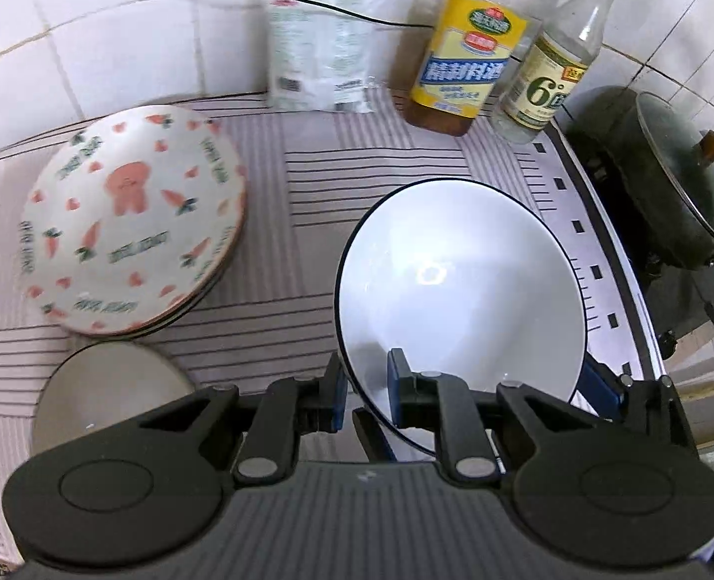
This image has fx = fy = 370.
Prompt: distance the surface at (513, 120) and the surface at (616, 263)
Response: 20.5 cm

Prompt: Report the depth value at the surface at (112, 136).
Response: 25.4 cm

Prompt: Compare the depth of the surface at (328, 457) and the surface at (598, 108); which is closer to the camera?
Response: the surface at (328, 457)

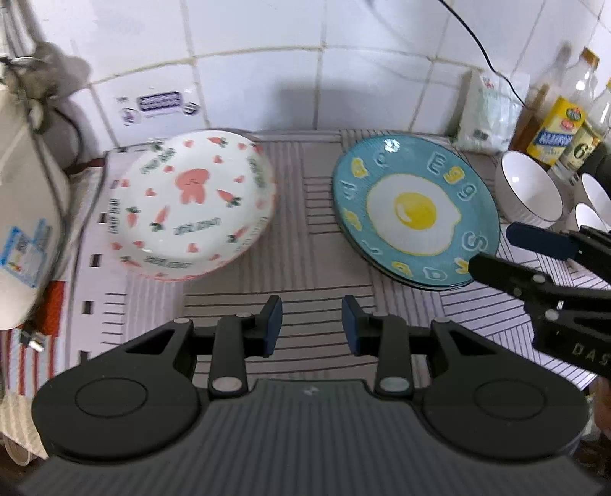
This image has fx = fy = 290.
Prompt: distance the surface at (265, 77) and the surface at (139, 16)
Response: 17.8 cm

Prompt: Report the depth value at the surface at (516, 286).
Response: 12.7 cm

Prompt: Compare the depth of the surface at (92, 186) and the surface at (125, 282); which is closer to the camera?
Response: the surface at (125, 282)

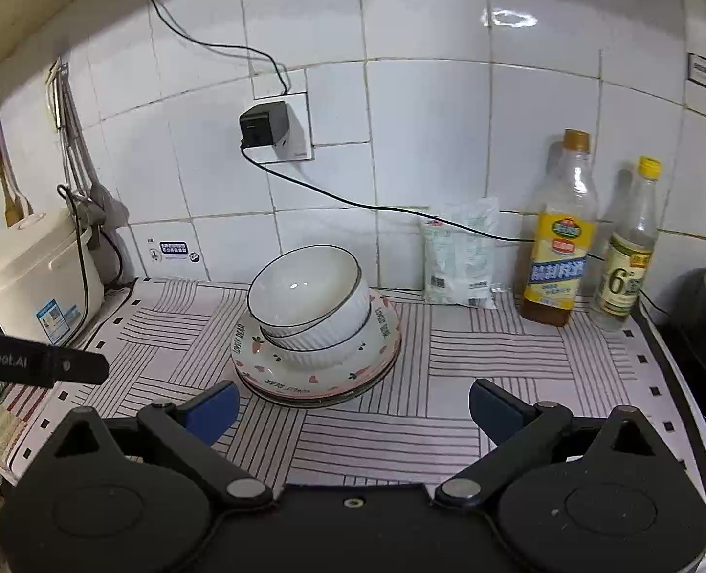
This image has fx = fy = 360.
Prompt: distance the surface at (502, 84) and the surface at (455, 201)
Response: 17.2 cm

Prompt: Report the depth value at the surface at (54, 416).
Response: 37.2 cm

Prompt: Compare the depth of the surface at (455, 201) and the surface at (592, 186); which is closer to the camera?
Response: the surface at (592, 186)

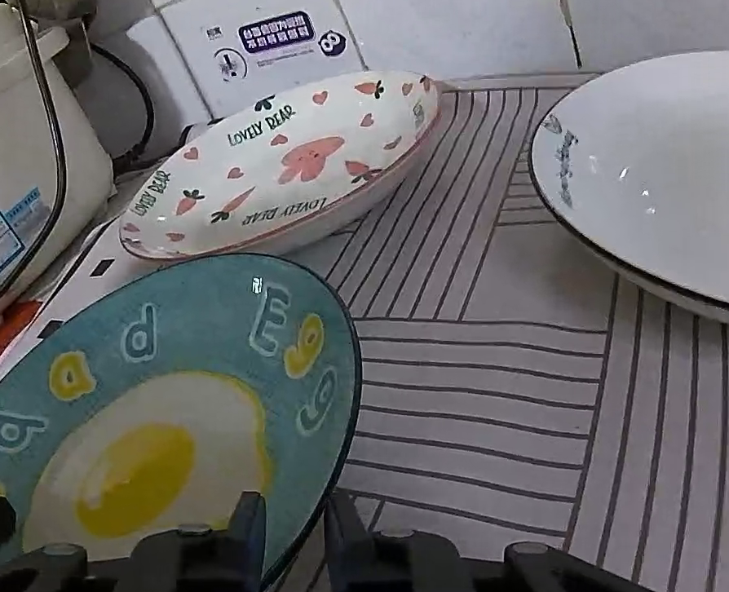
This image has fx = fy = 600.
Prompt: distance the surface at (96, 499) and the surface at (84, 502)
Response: 0.5 cm

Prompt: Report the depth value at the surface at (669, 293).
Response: 16.0 cm

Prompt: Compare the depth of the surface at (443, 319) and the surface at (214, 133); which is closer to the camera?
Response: the surface at (443, 319)

